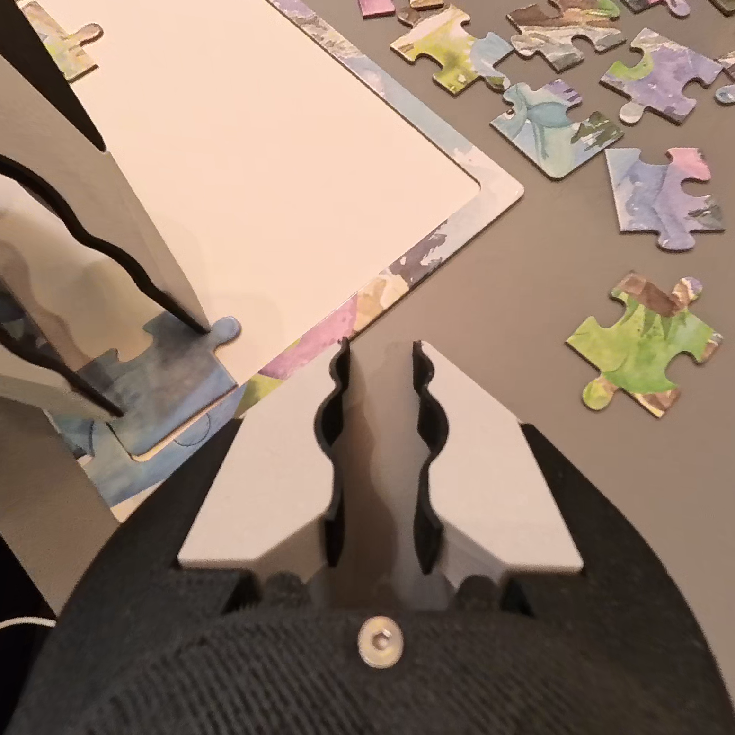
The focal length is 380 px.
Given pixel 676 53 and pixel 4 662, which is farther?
pixel 676 53

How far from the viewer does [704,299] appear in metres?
0.158

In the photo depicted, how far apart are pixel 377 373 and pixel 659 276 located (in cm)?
12.9

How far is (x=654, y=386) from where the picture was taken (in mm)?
146

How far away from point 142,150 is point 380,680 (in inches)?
9.00

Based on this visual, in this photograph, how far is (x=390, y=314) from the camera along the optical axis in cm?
16.1

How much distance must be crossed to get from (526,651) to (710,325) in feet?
0.566

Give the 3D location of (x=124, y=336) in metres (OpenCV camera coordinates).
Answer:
(-0.100, -0.012, 0.162)

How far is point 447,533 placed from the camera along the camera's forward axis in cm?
6.8

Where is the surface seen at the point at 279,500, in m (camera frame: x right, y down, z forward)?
(-0.017, 0.026, 0.073)

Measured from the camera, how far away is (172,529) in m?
0.069

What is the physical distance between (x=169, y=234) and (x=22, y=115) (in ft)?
0.219

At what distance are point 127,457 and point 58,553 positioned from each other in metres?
0.038

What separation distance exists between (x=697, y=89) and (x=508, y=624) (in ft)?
0.891

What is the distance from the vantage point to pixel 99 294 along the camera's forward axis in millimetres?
168

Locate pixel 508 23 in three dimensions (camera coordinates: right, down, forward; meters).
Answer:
(0.077, -0.185, 0.209)

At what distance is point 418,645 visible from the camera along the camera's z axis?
0.048 m

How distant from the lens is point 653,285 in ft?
0.524

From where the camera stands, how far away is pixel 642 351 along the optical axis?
0.150 m
